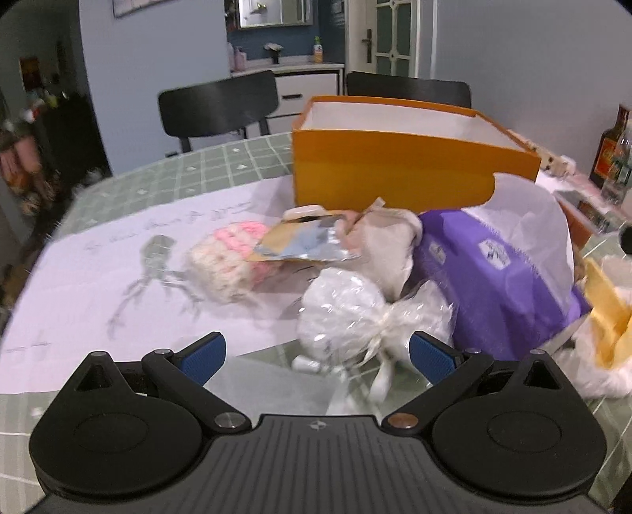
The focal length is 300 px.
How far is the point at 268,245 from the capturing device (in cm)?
24.9

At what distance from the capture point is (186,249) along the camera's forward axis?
33.4 centimetres

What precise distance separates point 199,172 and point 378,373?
46.7 centimetres

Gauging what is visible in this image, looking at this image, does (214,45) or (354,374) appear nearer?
(354,374)

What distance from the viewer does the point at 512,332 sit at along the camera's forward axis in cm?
15.6

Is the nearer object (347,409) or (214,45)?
(347,409)

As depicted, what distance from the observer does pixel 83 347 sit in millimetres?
224

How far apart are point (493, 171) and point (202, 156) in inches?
21.12

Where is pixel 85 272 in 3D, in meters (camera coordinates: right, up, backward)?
(-0.311, -0.012, -0.307)

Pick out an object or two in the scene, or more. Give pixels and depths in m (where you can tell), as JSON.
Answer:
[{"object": "foil packet", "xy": [300, 245], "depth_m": 0.243}, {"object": "clear tied bag", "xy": [356, 316]}, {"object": "open orange box", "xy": [395, 170], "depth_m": 0.300}, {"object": "bench", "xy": [166, 178], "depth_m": 0.493}, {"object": "purple tissue pack", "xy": [494, 277], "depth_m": 0.175}]

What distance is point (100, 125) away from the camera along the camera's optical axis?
1.369 metres

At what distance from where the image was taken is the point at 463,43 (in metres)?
0.821

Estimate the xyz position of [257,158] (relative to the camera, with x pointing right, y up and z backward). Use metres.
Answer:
(-0.114, 0.200, -0.530)

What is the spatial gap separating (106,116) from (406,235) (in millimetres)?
2029

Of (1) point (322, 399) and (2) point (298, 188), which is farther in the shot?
(2) point (298, 188)

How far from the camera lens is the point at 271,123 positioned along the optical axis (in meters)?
1.916

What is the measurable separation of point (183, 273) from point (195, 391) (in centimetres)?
25.9

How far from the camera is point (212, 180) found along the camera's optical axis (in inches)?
18.65
